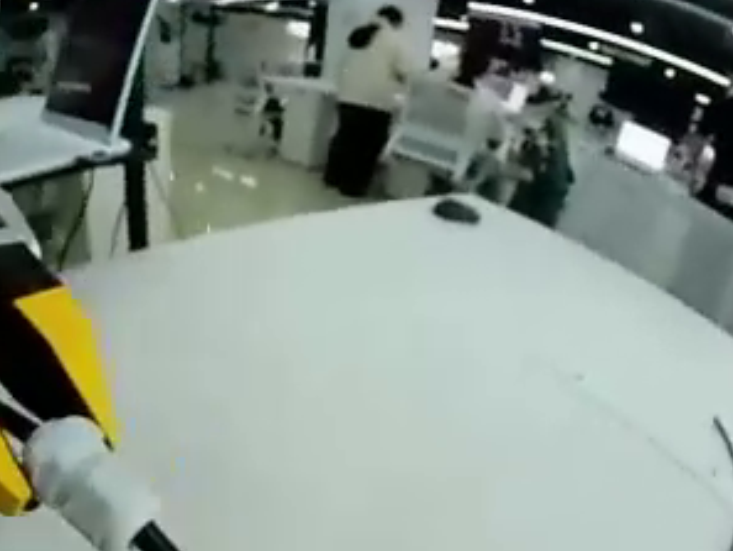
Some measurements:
The point at (230, 80) nearer to the lens than the point at (541, 268)? (Y/N)
N
Which has more distance from the camera: the point at (608, 347) or the point at (472, 376)?
point at (608, 347)
the depth at the point at (280, 258) (cm)? Digits only.
69.2
Which is closer to where the photo was taken from, the point at (623, 112) or the point at (193, 473)?
point at (193, 473)
What's the as-the-crow-flies distance from the point at (541, 268) to the point at (280, 258) (cm)? Digits only.
47.2
The point at (608, 347) and the point at (472, 376): distance (cm)? Digits only.
27.6
